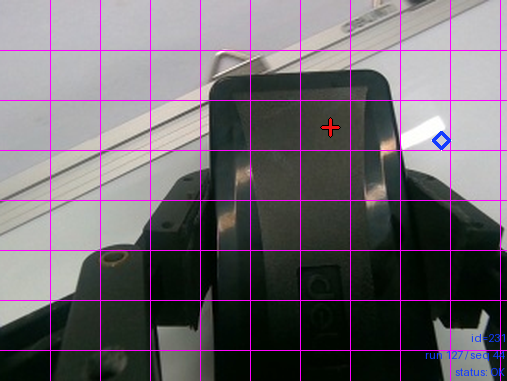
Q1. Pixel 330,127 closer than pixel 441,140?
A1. yep

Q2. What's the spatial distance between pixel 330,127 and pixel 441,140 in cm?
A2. 5.9 cm

